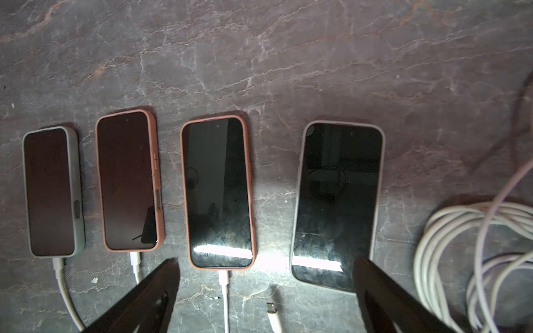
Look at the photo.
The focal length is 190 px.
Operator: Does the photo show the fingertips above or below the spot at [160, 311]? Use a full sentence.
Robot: In the photo, the fingertips are above the spot at [160, 311].
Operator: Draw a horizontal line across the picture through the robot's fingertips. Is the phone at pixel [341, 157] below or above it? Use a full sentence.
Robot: The phone at pixel [341, 157] appears above the robot's fingertips in the picture.
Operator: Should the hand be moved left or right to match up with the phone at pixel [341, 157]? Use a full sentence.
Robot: Horizontally, the phone at pixel [341, 157] is offset from the gripper to the right.
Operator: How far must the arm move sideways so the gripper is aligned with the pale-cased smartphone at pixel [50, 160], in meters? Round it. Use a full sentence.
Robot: With respect to the gripper tips, the lateral displacement of the pale-cased smartphone at pixel [50, 160] is 0.27 m to the left.
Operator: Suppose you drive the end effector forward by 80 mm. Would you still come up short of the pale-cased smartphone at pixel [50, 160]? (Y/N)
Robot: Y
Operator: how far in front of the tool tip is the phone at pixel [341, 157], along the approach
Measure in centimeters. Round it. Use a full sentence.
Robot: In the pointing direction, the distance still to close between the jaws and the phone at pixel [341, 157] is 10 cm.
